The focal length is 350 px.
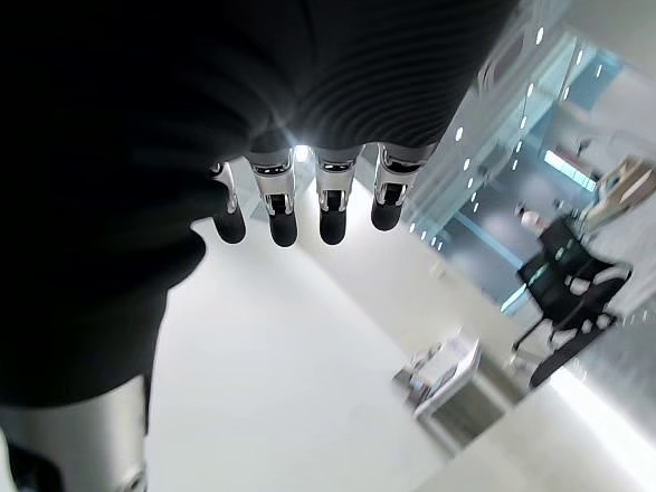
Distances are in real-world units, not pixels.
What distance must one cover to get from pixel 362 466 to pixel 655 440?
42.21 inches

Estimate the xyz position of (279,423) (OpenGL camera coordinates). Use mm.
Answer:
(-157, -576, -1105)

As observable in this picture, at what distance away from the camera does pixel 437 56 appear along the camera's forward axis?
61 mm

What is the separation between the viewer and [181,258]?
6.0cm

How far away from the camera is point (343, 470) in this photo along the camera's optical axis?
1108 millimetres

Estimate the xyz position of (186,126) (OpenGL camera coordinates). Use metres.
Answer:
(-0.020, 0.016, -0.050)

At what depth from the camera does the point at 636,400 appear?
356 mm

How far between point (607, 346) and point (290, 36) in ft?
2.184

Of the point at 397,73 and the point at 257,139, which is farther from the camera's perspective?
the point at 257,139

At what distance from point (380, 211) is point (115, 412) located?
12.9 cm

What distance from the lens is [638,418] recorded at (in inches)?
12.98

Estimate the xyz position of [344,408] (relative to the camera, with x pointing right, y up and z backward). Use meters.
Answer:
(0.065, -0.643, -1.349)

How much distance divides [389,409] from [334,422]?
372 mm

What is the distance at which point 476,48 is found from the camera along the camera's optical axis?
6.1 cm

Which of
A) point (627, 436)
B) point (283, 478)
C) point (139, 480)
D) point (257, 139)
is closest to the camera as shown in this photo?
point (139, 480)

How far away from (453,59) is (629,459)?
0.392 meters

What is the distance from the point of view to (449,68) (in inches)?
2.59

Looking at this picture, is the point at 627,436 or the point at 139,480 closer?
the point at 139,480

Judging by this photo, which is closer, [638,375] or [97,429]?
[97,429]

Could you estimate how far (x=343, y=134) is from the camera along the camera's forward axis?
82mm

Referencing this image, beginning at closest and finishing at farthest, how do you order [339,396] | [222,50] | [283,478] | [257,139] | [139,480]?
[222,50] → [139,480] → [257,139] → [283,478] → [339,396]

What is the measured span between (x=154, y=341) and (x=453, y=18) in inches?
2.80

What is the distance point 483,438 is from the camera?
59.4 centimetres
